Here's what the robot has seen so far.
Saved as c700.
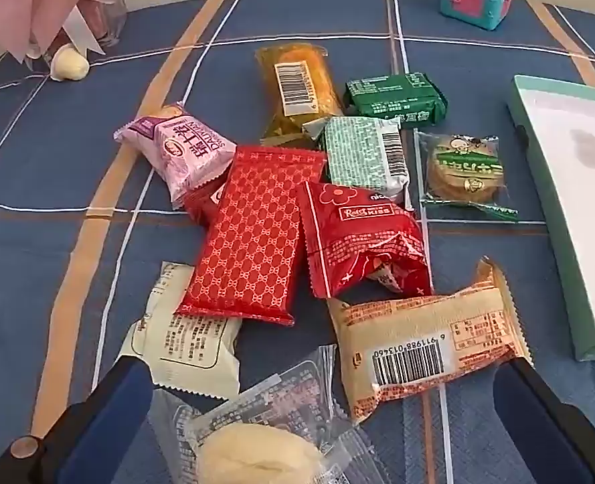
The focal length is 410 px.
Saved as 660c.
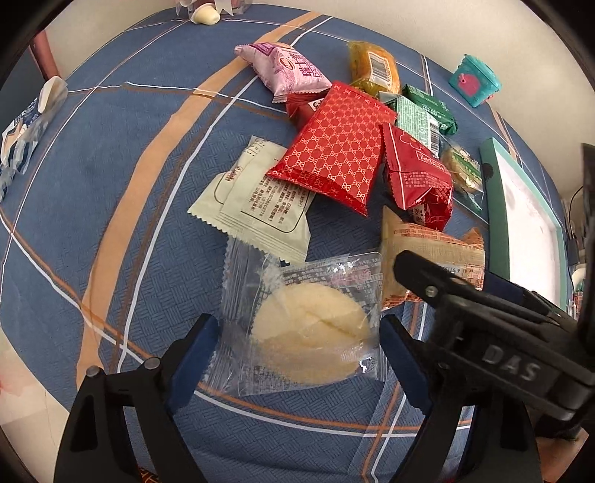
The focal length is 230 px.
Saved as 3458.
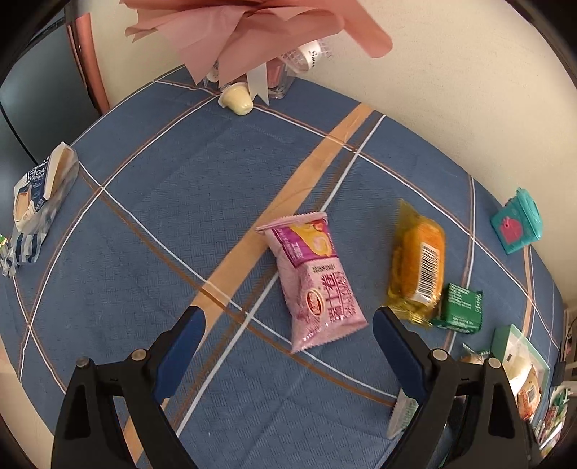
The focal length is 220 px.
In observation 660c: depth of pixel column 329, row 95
143 millimeters or so.
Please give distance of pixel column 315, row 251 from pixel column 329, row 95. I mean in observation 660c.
It comes to 121 millimeters.
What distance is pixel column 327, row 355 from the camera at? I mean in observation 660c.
96 millimeters or so.
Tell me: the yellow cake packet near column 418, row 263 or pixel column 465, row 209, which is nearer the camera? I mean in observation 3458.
It looks like the yellow cake packet near column 418, row 263 is nearer.
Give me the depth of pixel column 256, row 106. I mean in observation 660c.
It's 166 millimeters away.
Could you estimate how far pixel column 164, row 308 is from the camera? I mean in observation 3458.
That's 160 millimeters.
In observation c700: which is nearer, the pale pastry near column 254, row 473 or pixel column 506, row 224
The pale pastry near column 254, row 473 is closest.
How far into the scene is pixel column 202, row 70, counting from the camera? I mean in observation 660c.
169 millimeters or so.
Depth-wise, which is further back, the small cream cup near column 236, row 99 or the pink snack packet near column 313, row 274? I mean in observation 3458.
The small cream cup, I'd say.
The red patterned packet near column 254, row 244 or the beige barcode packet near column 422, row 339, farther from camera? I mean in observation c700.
The red patterned packet sits farther back.
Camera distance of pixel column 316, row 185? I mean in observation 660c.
Depth: 120 millimeters.
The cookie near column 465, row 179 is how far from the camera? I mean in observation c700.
Depth: 245 millimeters.
